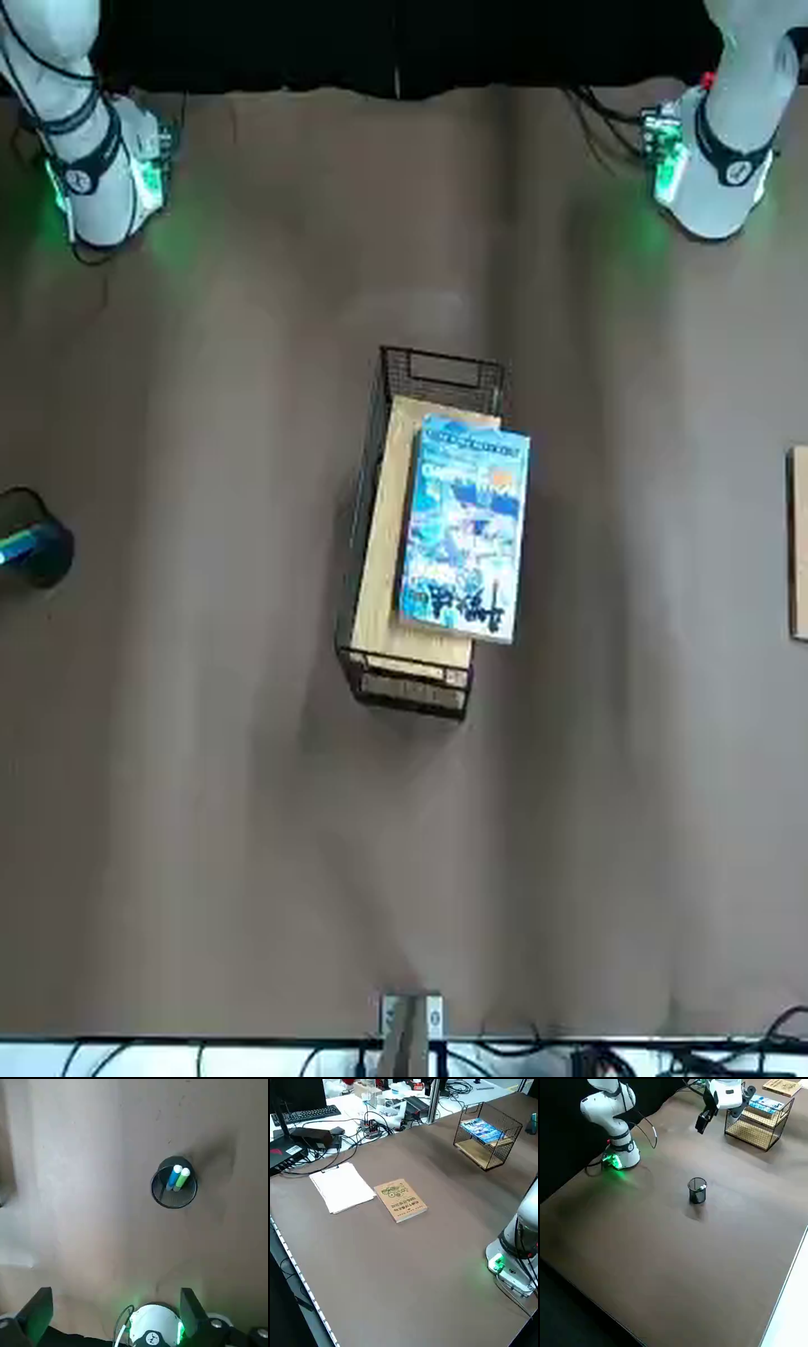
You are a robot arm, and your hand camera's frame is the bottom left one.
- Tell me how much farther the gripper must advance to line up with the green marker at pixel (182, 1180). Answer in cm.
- approximately 26.1cm
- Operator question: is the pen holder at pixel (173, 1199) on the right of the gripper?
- yes
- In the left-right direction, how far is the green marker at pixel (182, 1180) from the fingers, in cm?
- 10.6cm right
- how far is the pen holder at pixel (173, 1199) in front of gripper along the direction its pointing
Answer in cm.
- approximately 31.8cm
